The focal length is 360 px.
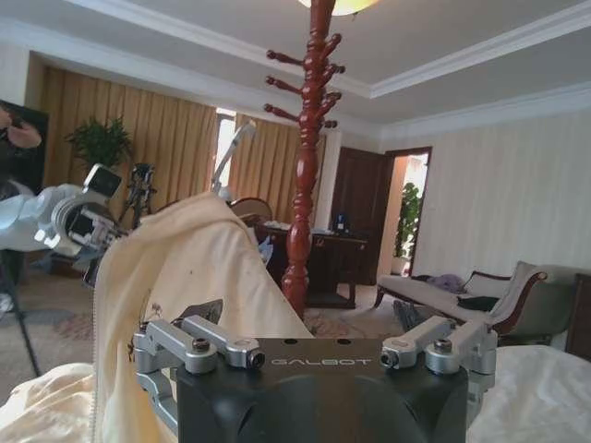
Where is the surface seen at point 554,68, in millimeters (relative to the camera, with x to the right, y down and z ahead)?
(2188, -1289, 2971)

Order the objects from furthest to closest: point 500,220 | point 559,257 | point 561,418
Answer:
point 500,220 → point 559,257 → point 561,418

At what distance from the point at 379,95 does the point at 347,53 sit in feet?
2.802

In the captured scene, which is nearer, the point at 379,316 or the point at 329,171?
the point at 379,316

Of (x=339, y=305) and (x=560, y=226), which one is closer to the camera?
(x=560, y=226)

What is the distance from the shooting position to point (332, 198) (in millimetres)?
5350

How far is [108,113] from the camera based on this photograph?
4.470m

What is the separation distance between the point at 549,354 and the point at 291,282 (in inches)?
42.89

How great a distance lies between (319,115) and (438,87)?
3137 millimetres

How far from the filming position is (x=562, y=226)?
3.268 m

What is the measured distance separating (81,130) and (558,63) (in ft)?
15.542

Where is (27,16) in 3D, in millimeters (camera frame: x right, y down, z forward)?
(-2522, -1990, 3437)

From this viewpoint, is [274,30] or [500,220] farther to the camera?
[500,220]

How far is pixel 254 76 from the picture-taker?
419.5 centimetres

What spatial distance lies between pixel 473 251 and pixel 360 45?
8.334 ft

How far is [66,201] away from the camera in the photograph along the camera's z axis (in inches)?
21.23

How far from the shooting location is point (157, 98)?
4.683 meters

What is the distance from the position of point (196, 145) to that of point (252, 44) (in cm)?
175.0

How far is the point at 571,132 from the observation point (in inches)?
129.99

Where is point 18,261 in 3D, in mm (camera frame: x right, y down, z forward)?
(-2146, 300, 2826)

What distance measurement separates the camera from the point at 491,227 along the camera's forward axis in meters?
3.900

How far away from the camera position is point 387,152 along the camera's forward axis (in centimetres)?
563.0

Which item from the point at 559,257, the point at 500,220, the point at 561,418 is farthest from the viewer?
the point at 500,220
